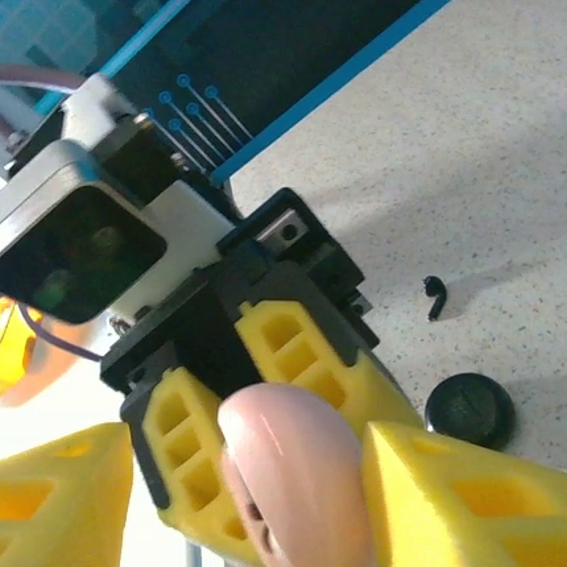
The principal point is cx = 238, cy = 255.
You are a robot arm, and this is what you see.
- Measured from the gripper fingertips, where does the tiny black earbud sit? Use centimeters and the camera axes x right, y down, z forward, and give x, y, z.
= (14.2, -0.7, 27.6)
- hey, could you tell me where the lid is compared to the gripper's fingertips? i'd like x, y, z in centimeters, with the camera's axes being x right, y down, z forward.
= (0.9, 0.2, 0.1)
- Give me the signed offset of the round black disc from the camera along each of the axes x right, y down, z forward, in centimeters.
= (13.0, 8.7, 28.9)
